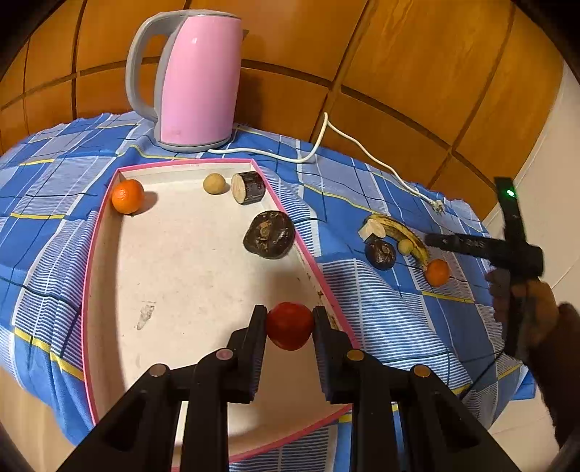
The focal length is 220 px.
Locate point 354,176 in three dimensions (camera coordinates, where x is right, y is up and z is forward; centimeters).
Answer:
(13.8, 15.9, 43.1)

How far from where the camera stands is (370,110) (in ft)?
1.409

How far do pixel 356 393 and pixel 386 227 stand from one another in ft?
0.946

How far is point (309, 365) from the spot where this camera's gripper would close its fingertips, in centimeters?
6.2

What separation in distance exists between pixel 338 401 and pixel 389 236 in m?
0.307

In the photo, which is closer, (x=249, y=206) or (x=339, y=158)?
(x=249, y=206)

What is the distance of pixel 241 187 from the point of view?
239 mm

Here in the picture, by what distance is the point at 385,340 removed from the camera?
18.7 centimetres

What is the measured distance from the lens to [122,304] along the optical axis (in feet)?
0.461

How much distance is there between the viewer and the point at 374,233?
279 millimetres

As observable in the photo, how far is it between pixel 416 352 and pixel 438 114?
57.6 cm

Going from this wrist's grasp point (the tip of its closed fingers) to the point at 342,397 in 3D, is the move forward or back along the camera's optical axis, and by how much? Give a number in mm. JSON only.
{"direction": "back", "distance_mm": 65}

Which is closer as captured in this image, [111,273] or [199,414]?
[199,414]

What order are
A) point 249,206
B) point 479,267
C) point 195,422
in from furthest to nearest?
1. point 479,267
2. point 249,206
3. point 195,422

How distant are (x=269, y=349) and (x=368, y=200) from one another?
0.321 metres

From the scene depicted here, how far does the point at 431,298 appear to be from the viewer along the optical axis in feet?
0.863

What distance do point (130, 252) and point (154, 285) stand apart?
0.047 meters

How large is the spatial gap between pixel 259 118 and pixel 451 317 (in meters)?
0.547

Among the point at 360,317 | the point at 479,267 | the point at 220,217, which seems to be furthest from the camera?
the point at 479,267

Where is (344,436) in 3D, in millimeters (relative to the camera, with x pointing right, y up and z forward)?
(44, -143, 126)

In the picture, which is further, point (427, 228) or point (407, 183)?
point (407, 183)

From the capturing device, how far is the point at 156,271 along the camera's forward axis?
17.1 cm

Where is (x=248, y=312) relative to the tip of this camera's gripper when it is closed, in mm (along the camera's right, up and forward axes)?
(-32, -14, 43)

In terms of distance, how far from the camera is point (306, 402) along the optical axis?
137mm

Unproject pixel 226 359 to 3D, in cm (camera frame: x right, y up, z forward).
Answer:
(-2.3, -4.0, 7.4)

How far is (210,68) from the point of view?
22.3 centimetres

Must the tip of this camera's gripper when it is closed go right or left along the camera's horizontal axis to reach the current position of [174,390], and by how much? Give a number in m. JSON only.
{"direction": "left", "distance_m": 0.041}
